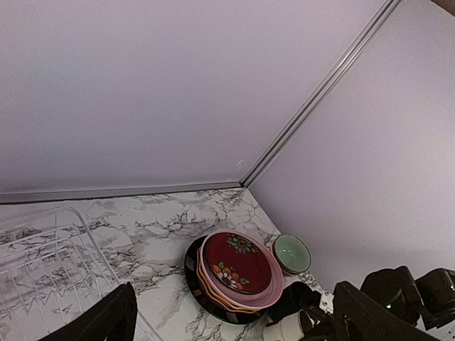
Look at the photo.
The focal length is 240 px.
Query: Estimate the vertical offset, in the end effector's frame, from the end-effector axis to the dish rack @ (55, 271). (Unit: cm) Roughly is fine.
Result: 18 cm down
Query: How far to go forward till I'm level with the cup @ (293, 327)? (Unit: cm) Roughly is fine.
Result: 16 cm
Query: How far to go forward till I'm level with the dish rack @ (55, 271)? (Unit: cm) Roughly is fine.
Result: 15 cm
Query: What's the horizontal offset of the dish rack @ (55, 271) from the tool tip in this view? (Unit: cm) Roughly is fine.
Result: 29 cm left
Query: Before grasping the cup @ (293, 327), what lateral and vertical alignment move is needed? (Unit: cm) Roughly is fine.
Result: 11 cm right, 32 cm down
